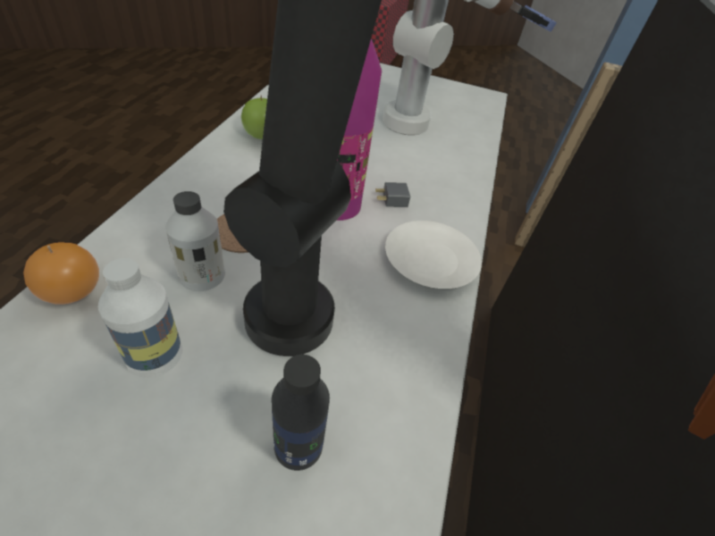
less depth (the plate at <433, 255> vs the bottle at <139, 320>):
bottle
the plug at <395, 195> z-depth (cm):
74
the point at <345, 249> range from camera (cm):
67
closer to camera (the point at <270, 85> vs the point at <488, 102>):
point at <270, 85>
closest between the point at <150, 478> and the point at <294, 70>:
point at <294, 70>
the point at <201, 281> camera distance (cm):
57
